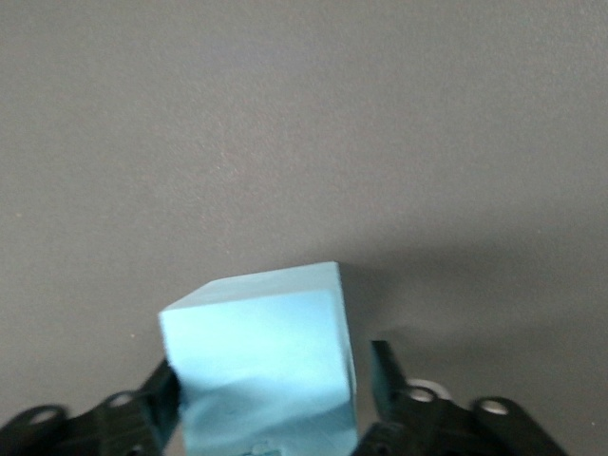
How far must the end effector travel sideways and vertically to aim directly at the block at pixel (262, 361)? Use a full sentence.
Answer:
To point right at the block at pixel (262, 361), I need to shift 0.004 m to the left and 0.024 m up.
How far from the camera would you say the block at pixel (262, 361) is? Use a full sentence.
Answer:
The range from the camera to the block at pixel (262, 361) is 0.119 m.
